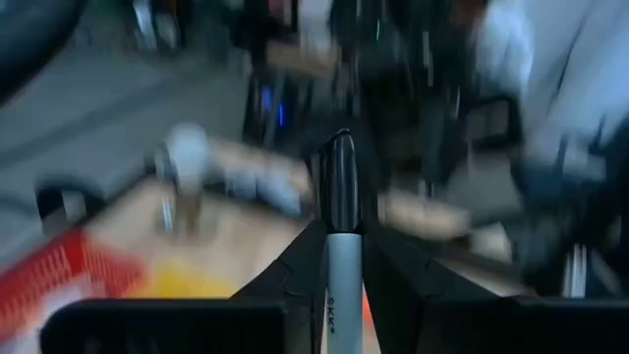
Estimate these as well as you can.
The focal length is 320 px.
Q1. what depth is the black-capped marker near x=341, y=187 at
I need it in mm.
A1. 107mm

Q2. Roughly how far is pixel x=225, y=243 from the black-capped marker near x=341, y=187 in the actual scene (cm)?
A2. 42.7cm

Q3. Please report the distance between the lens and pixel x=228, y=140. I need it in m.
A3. 2.636m

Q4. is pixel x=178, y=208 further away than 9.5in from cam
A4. yes

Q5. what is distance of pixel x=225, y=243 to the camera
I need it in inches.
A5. 19.5in

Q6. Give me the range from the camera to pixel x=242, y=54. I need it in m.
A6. 3.875m

